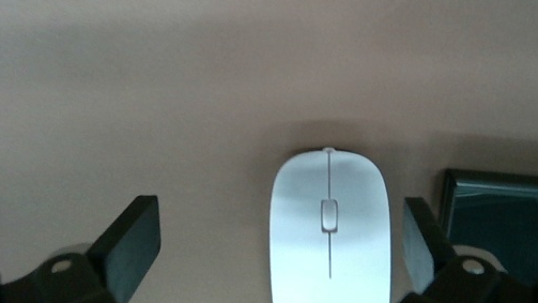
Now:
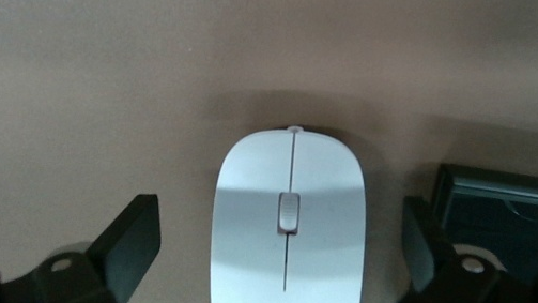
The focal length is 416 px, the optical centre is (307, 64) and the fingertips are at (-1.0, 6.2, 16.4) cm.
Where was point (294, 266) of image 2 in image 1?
[336, 257]
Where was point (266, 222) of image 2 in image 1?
[312, 224]
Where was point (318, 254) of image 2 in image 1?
[354, 247]
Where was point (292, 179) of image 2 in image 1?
[330, 189]
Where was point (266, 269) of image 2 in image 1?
[315, 261]
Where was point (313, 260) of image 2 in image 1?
[351, 252]
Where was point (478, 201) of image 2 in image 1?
[477, 197]
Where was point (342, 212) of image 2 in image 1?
[371, 213]
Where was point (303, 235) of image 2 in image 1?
[341, 232]
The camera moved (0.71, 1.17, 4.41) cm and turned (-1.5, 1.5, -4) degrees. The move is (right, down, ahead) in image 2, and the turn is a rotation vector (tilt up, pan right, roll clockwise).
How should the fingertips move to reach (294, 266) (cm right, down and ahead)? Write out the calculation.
In image 1: (336, 257)
Lens distortion: small
Without the rotation = (336, 257) rotated by (1.5, -1.5, 4) degrees = (312, 245)
Disparity in y = 245 - 266 = -21 px
Pixels from centre = 245 - 64 = 181 px
Depth = (focal length · move down - pixels from centre · move ahead) / disparity = (416 · 1.17 - 181 · 4.41) / (-21) = (486.72 - 798.21) / (-21) = -311.49 / (-21) = 14.8 cm
Right of the camera = (x - centre x) · depth / focal length = (294 - 307) · 14.8 / 416 = -0.5 cm
Down from the camera = (y - centre y) · depth / focal length = (266 - 64) · 14.8 / 416 = 7.2 cm
From the fingertips = (right, down, depth) - fingertips = (-0.5, 7.2, 14.8) - (-1.0, 6.2, 16.4) = (0.5, 1.0, -1.6) cm
Between the fingers? yes
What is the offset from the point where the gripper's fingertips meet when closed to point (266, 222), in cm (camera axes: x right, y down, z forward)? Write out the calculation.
In image 1: (312, 224)
Lens distortion: small
Without the rotation = (312, 224) rotated by (1.5, -1.5, 4) degrees = (290, 211)
Disparity in x = 290 - 266 = 24 px
Pixels from centre = 290 - 307 = -17 px
Depth = (focal length · move right - pixels from centre · move ahead) / disparity = (416 · 0.71 - (-17) · 4.41) / 24 = (295.36 - (-74.97)) / 24 = 370.33 / 24 = 15.4 cm
Right of the camera = (x - centre x) · depth / focal length = (266 - 307) · 15.4 / 416 = -1.5 cm
Down from the camera = (y - centre y) · depth / focal length = (222 - 64) · 15.4 / 416 = 5.8 cm
From the fingertips = (right, down, depth) - fingertips = (-1.5, 5.8, 15.4) - (-1.0, 6.2, 16.4) = (-0.5, -0.4, -1.0) cm
Between the fingers? yes
